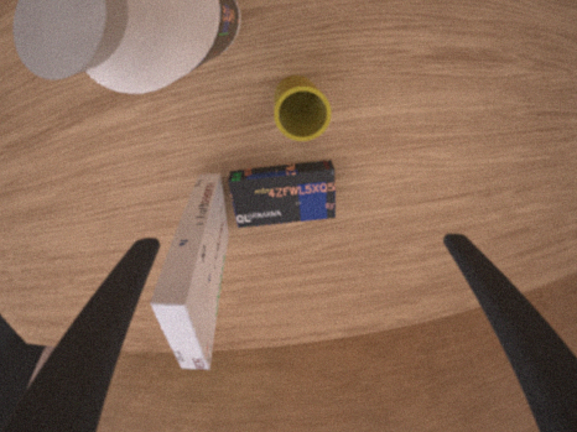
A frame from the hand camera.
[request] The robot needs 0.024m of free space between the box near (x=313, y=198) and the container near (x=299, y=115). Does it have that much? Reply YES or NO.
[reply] YES.
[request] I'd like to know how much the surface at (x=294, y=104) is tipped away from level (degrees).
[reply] Approximately 1°.
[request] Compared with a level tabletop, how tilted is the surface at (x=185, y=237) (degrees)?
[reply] Approximately 90°.
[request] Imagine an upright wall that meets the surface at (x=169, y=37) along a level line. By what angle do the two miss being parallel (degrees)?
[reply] Approximately 28°.
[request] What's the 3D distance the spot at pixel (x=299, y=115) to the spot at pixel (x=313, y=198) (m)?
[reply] Approximately 0.070m.
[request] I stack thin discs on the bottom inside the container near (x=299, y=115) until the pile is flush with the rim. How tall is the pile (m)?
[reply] Approximately 0.053m.
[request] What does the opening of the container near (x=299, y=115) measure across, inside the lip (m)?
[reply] Approximately 0.030m.
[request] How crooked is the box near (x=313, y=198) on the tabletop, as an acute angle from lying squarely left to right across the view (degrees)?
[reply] Approximately 5°.
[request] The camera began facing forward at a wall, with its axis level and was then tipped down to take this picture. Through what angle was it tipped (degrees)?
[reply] Approximately 56°.
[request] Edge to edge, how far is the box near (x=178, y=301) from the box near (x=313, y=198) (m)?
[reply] Approximately 0.009m.
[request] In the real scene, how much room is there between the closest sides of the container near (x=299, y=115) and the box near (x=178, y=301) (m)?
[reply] Approximately 0.074m.
